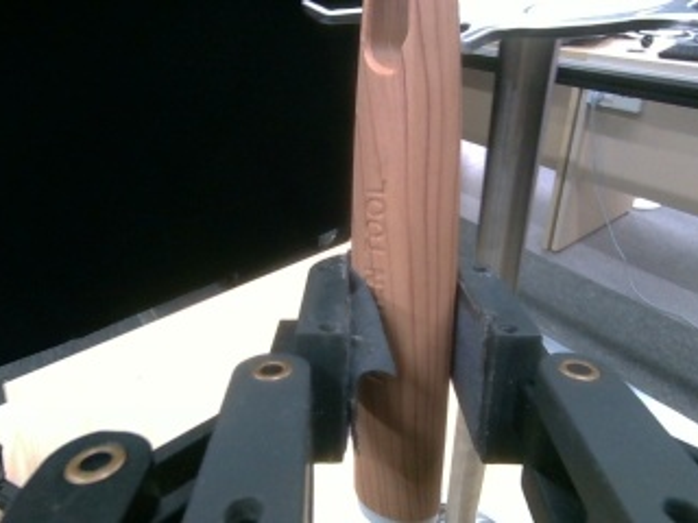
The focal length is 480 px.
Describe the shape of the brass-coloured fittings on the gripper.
They are round rings with a hole in the middle.
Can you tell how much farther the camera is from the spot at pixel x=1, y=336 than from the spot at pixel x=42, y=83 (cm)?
8.8 cm.
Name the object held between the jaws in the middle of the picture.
A wooden tool handle
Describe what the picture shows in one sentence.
A black robotic gripper holds an upright wooden handle with lettering on it, with a pale tabletop, a metal post and office desks behind it.
